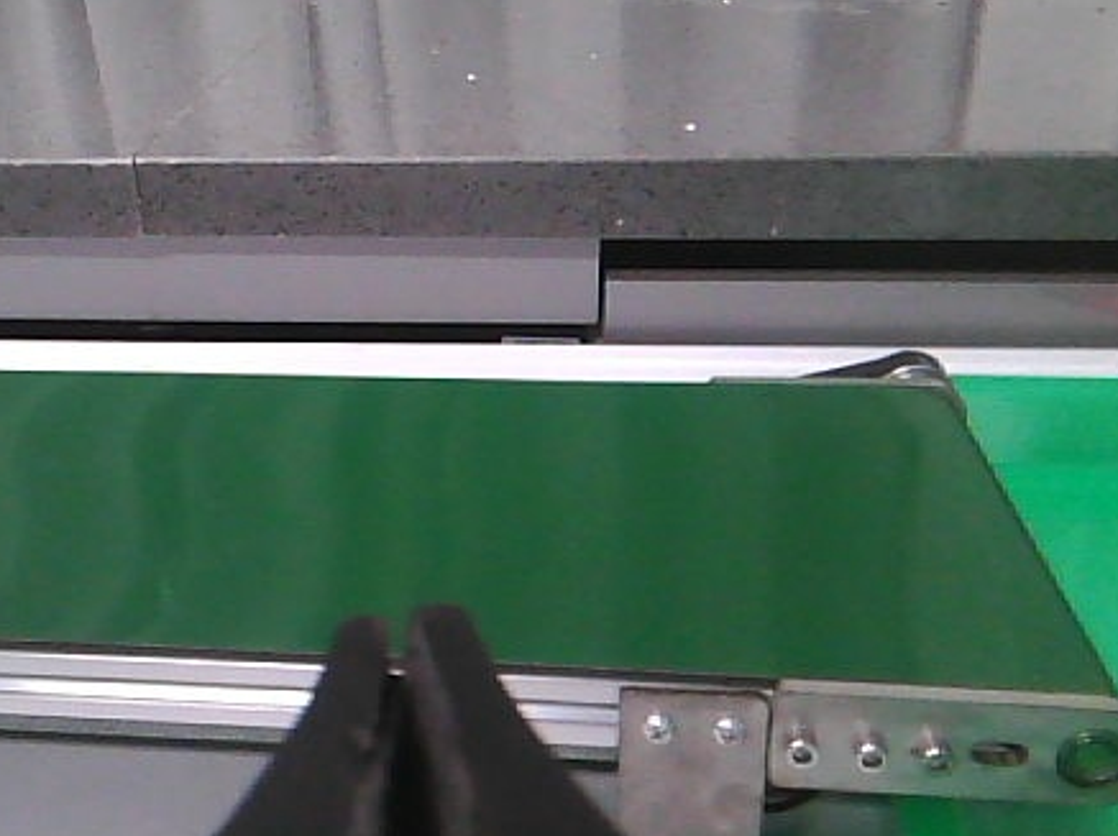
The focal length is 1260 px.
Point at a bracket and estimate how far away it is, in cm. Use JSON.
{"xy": [692, 742], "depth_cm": 29.2}
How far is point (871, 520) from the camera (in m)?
0.34
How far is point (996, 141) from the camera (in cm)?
56.8
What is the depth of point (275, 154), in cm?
59.7
